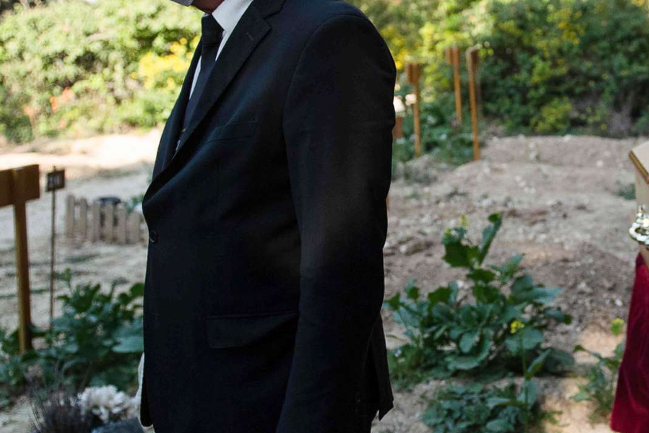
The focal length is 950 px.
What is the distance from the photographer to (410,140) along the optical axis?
10.3 metres

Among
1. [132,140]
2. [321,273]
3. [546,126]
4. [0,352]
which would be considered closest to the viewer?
[321,273]

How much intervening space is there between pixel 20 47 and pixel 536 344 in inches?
549

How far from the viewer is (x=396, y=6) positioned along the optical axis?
53.7ft

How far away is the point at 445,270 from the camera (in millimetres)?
5615

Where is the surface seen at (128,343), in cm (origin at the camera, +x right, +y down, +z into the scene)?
(-82, 54, 430)

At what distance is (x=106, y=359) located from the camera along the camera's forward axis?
4608 millimetres

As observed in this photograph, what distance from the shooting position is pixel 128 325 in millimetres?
4616

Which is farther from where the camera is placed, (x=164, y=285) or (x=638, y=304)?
(x=638, y=304)

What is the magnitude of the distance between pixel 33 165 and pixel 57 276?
6.46 feet

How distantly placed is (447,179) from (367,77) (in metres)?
6.88

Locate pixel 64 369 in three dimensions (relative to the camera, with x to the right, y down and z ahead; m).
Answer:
(-1.13, 0.68, 4.51)

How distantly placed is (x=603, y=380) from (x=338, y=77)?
2.72m

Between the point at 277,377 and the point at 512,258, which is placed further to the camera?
the point at 512,258

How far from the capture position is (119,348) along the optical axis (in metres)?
4.27

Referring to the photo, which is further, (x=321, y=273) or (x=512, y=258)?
(x=512, y=258)

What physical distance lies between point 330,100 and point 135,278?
5.09 meters

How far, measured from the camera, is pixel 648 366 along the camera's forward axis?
8.78 ft

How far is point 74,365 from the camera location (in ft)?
14.8

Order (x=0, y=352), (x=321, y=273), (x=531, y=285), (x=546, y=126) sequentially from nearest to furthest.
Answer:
(x=321, y=273) < (x=531, y=285) < (x=0, y=352) < (x=546, y=126)

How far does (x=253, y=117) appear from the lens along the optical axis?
1716 millimetres

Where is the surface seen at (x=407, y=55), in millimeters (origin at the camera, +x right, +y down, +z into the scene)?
(1360, -2610, 15401)

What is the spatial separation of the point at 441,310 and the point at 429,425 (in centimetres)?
61
